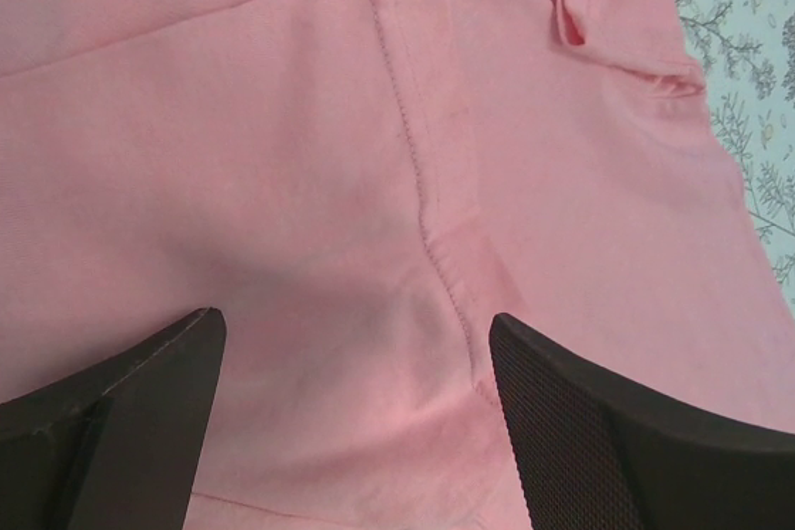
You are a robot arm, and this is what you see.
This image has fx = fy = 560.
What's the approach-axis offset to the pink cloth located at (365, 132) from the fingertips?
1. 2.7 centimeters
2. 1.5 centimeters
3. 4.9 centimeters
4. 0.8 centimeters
3
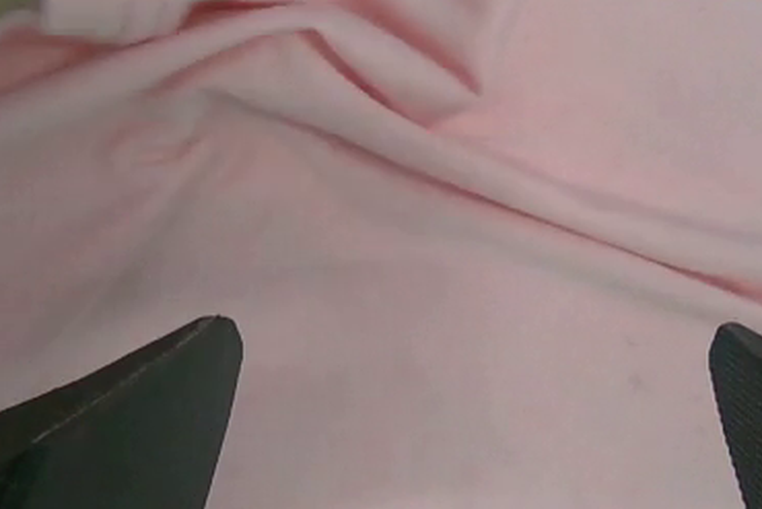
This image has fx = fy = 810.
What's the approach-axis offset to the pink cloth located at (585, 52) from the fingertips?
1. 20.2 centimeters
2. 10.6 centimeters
2
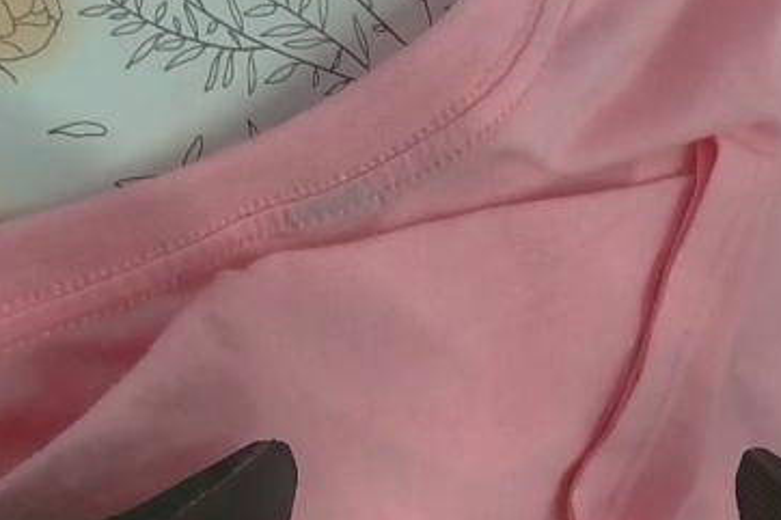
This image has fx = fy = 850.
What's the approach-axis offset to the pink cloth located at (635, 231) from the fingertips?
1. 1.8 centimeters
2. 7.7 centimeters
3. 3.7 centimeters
2
